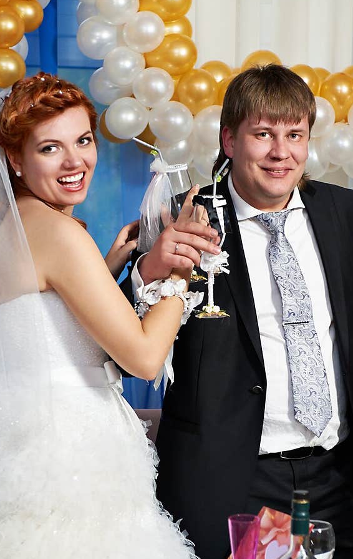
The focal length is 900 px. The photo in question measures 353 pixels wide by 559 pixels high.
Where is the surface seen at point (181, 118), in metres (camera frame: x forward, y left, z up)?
(3.27, -0.02, 0.58)

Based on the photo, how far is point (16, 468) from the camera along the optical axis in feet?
5.89

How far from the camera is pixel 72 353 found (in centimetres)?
201

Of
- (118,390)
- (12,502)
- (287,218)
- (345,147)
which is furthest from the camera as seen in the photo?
(345,147)

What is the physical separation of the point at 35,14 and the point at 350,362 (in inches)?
68.1

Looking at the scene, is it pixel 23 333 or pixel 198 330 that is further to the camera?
pixel 198 330

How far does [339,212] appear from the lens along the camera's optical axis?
2.59 m

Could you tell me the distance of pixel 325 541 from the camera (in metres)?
1.41

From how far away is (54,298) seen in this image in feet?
6.63

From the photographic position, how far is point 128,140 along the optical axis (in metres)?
3.57

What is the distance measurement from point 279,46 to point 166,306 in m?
2.10

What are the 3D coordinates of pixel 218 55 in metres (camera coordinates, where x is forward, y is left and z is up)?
(3.74, -0.17, 0.92)

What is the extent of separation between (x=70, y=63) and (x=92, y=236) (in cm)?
69

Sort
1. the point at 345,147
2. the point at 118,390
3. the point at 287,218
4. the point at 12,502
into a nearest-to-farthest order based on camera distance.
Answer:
the point at 12,502
the point at 118,390
the point at 287,218
the point at 345,147

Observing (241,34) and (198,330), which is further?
(241,34)

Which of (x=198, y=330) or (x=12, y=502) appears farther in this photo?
(x=198, y=330)

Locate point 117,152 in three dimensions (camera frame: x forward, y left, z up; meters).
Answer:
(3.61, 0.23, 0.50)

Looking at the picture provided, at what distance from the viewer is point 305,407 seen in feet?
7.60

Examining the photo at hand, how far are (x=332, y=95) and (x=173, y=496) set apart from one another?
179 centimetres

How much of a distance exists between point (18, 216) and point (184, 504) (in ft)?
2.89

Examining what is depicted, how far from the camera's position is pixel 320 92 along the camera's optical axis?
11.4 feet

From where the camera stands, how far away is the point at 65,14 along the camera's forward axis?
361 centimetres

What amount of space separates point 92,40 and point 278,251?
4.15 feet
